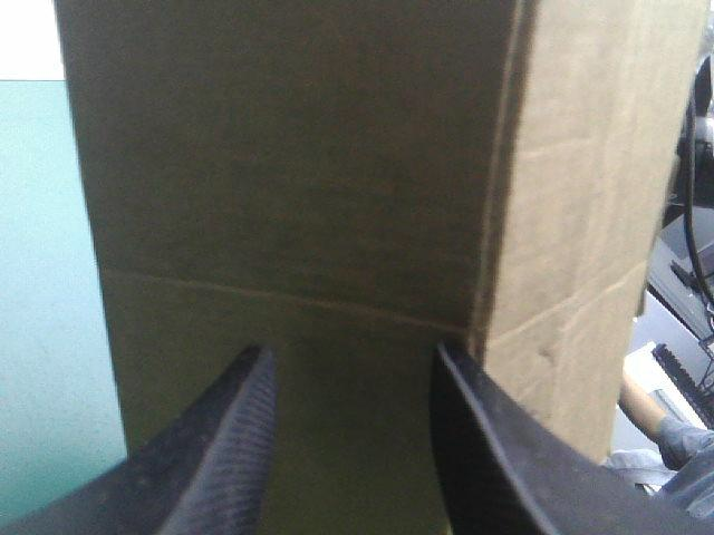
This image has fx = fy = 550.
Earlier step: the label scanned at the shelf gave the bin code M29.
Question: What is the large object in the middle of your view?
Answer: A cardboard box

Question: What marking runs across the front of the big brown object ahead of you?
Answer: A thin, lighter horizontal line

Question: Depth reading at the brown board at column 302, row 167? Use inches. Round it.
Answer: 5 in

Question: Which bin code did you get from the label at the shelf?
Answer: The bin code from the label was M29.

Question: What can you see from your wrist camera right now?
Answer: A brown cardboard box fills most of the view behind two dark gripper fingers, with a pale teal surface on the left and part of a person's arm and some dark equipment on the right.

